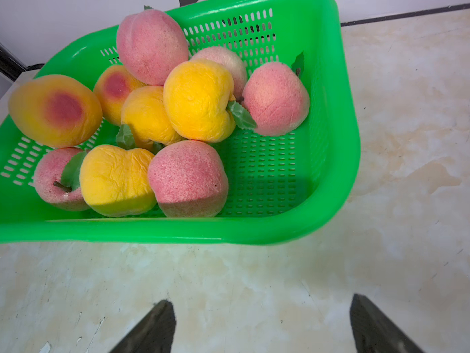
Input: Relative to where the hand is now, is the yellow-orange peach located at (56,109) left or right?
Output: left
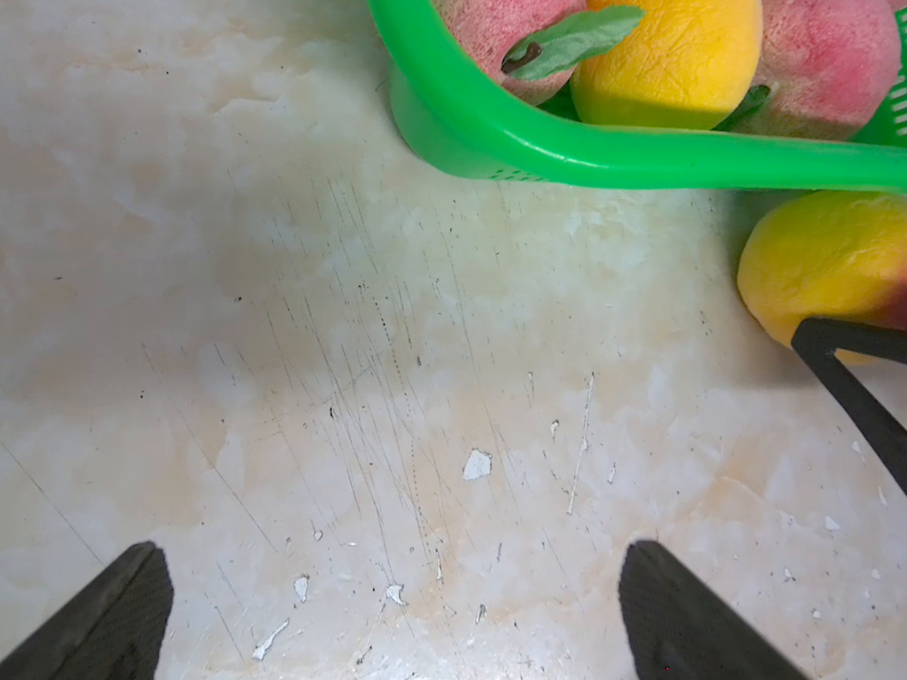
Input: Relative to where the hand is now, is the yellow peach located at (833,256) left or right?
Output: right
